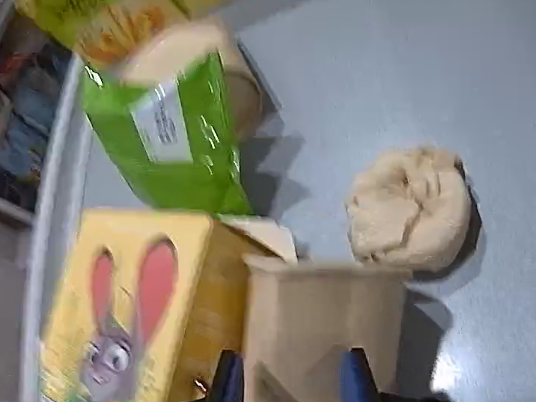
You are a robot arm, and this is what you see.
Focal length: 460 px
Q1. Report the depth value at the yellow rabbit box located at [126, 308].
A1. About 15.8 cm

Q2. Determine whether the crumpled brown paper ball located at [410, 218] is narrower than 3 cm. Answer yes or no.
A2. No

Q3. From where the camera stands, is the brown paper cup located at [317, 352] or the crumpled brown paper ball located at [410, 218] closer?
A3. The brown paper cup

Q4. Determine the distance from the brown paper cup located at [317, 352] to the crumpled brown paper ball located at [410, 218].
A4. About 6.7 cm

